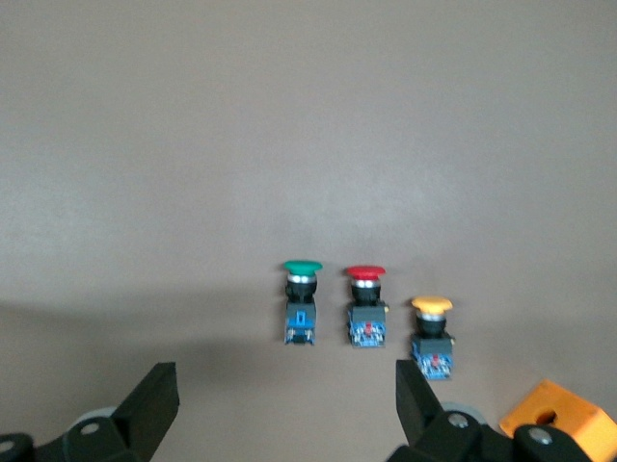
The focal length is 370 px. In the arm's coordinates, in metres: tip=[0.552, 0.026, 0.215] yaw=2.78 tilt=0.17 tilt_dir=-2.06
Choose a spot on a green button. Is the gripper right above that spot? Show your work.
Green button: at (303, 299)
Going straight down, the gripper lands at: (293, 306)
Offset right in the picture ~ 0.009 m
Offset up in the picture ~ 0.005 m
Picture right, in the arm's axes = (cos(yaw), sin(yaw)) = (cos(2.78), sin(2.78)) = (-0.935, 0.354)
Picture up, in the arm's axes = (-sin(yaw), cos(yaw)) = (-0.354, -0.935)
Move = offset right * picture right + offset up * picture up = 0.009 * (-0.935, 0.354) + 0.005 * (-0.354, -0.935) = (-0.010, -0.001) m
New position = tip + move = (0.552, 0.026) + (-0.010, -0.001) = (0.542, 0.025) m
Distance to move = sqrt((-0.010)**2 + (-0.001)**2) = 0.010 m
Lined up (within 0.02 m)? 0.010 < 0.02, so yes
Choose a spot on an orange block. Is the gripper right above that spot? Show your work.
Orange block: at (559, 419)
Going straight down, the gripper lands at: (293, 306)
Offset right in the picture ~ 0.246 m
Offset up in the picture ~ -0.107 m
Picture right, in the arm's axes = (cos(yaw), sin(yaw)) = (cos(2.78), sin(2.78)) = (-0.935, 0.354)
Picture up, in the arm's axes = (-sin(yaw), cos(yaw)) = (-0.354, -0.935)
Move = offset right * picture right + offset up * picture up = 0.246 * (-0.935, 0.354) + (-0.107) * (-0.354, -0.935) = (-0.192, 0.187) m
New position = tip + move = (0.552, 0.026) + (-0.192, 0.187) = (0.360, 0.213) m
Distance to move = sqrt((-0.192)**2 + 0.187**2) = 0.268 m
Lined up (within 0.02 m)? 0.268 >= 0.02, so no
